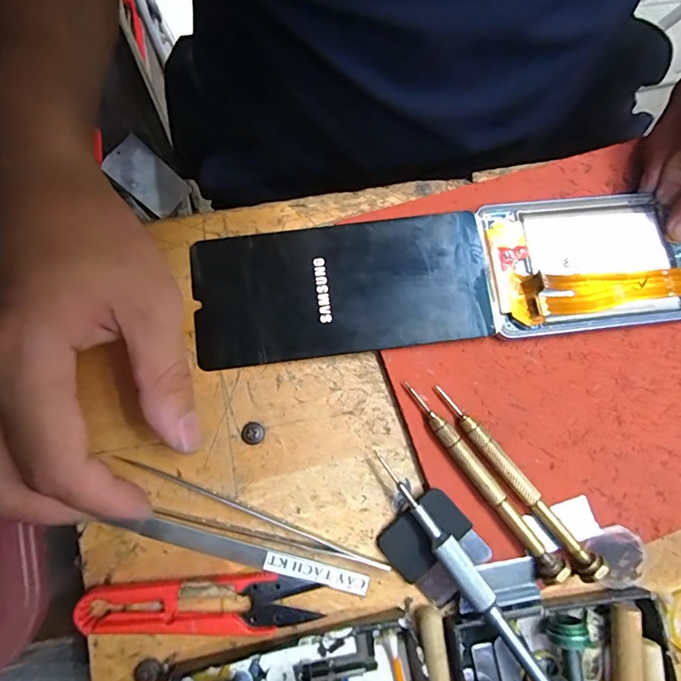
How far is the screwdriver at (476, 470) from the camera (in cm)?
22.3
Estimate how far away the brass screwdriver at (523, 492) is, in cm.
22.4
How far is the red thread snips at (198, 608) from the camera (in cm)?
20.3
